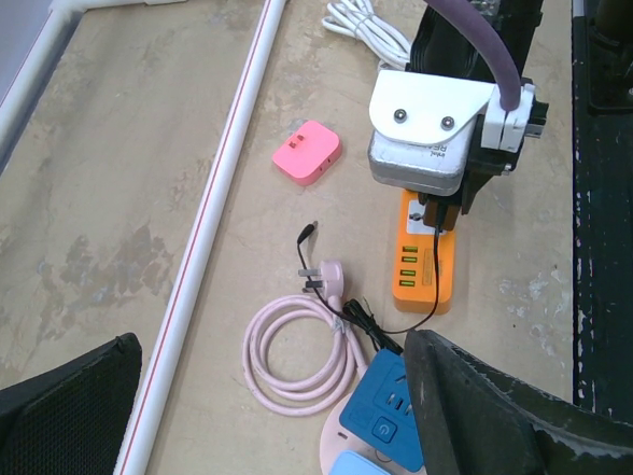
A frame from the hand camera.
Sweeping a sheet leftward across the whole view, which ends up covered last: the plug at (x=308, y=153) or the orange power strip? The plug
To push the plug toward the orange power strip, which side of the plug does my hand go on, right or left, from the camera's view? Left
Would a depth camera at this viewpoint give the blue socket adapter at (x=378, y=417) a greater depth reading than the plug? No
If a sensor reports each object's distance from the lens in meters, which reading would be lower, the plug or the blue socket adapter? The blue socket adapter
